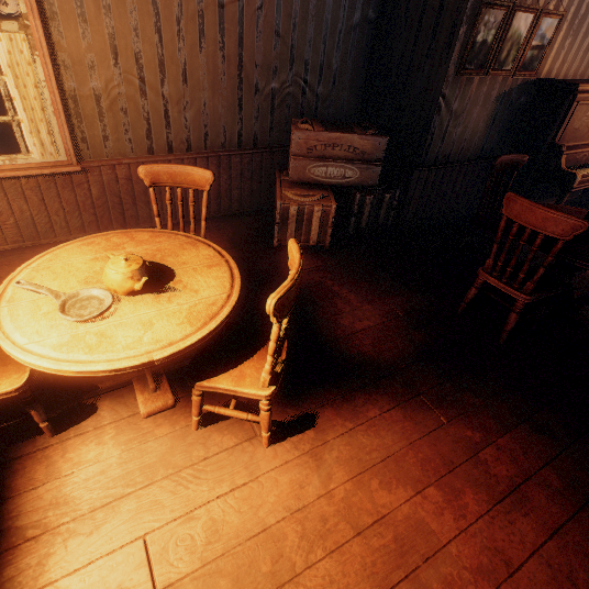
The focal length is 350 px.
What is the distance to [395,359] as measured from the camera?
2.94 meters

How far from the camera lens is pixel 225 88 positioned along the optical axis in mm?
3926

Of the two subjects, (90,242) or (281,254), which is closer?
(90,242)

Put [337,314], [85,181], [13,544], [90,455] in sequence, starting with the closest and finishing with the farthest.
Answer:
[13,544]
[90,455]
[337,314]
[85,181]

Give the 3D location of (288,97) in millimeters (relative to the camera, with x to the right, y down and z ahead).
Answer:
(-85, -2514, 4376)

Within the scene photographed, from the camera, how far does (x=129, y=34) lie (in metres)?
3.19

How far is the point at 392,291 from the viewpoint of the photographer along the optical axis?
3.73 m

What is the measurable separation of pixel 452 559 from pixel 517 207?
2.38 metres

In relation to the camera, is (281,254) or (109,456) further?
(281,254)

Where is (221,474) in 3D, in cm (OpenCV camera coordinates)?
(-43, 105, 208)

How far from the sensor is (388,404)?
2.60 m

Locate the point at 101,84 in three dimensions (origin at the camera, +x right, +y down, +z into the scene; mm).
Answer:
(-1915, -2090, 3294)

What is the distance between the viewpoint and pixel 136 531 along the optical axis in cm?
180

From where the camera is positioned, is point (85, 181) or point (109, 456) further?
point (85, 181)

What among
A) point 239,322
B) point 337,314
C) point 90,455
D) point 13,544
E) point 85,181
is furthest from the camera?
point 85,181

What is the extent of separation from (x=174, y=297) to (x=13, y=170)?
105 inches

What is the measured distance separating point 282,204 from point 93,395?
2.61 m

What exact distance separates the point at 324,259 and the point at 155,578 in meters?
3.13

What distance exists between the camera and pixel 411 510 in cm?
206

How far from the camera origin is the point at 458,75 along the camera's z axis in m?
3.92

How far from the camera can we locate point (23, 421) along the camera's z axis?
2173 mm

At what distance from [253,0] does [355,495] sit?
15.0 feet

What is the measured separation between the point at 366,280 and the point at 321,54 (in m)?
2.90
